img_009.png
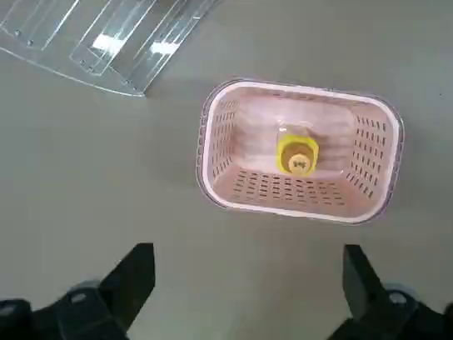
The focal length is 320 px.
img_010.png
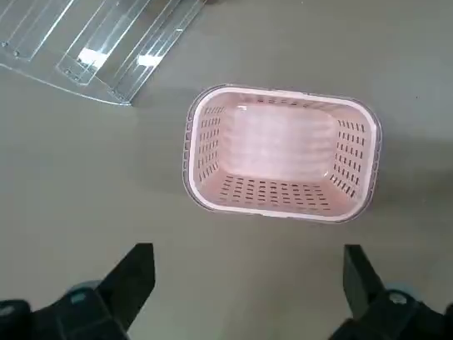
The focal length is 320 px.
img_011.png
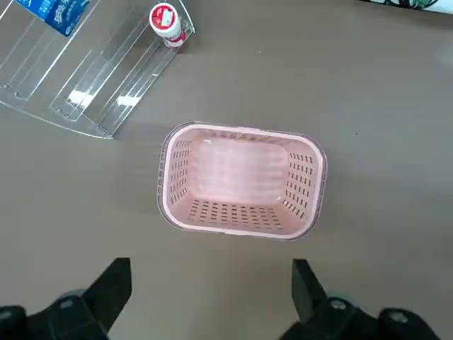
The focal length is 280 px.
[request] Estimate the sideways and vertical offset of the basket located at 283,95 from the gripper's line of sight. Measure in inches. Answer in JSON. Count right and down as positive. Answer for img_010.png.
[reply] {"right_in": 1.0, "down_in": -3.2}
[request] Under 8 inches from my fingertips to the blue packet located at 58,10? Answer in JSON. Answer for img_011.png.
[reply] {"answer": false}
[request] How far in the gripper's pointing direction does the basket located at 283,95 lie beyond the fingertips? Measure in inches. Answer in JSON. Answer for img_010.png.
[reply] {"answer_in": 13.7}
